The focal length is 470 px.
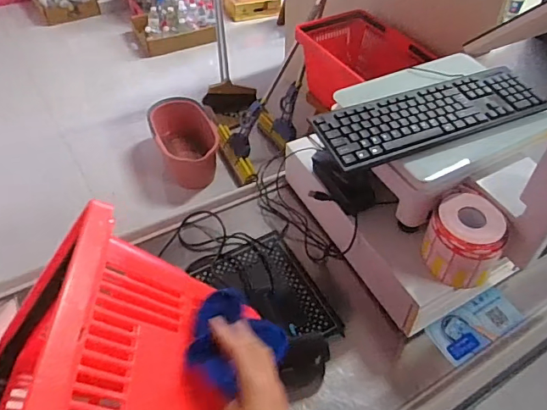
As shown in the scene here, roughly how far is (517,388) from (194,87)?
77.96 inches

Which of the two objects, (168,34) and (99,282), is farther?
(168,34)

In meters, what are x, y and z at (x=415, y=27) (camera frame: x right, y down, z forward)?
(0.468, -0.583, 1.470)

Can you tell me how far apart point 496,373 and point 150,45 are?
7.628ft

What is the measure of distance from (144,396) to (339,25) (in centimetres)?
141.2

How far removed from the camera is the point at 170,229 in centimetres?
91.6

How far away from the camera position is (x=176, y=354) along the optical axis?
49.0cm

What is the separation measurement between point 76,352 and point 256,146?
71.16 inches

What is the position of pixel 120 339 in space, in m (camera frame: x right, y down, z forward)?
(-0.138, 0.121, 0.461)

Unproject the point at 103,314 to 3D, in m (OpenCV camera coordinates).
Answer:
(-0.155, 0.099, 0.464)

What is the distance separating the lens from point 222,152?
1995 millimetres

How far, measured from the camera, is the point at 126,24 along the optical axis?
8.448ft

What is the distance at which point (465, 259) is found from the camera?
2.123 ft

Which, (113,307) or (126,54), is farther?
(126,54)

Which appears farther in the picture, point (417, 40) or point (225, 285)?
point (417, 40)

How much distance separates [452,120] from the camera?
718 mm

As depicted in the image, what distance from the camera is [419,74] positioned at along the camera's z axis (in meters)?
0.826

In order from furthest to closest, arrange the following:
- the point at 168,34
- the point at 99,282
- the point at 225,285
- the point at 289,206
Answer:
the point at 168,34 > the point at 289,206 > the point at 225,285 > the point at 99,282

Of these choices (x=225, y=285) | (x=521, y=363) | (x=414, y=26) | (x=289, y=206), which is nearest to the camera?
(x=521, y=363)

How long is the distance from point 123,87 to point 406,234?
2301 millimetres

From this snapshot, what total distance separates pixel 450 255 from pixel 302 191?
1.114 feet

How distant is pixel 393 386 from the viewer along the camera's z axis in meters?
0.811

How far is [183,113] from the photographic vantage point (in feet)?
6.346
